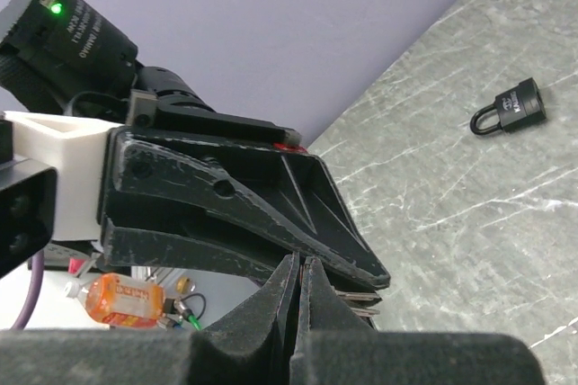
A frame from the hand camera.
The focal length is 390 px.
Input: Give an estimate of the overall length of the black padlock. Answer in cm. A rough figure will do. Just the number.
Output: 9
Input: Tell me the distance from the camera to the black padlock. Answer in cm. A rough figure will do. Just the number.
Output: 48
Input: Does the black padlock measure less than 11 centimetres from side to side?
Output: Yes
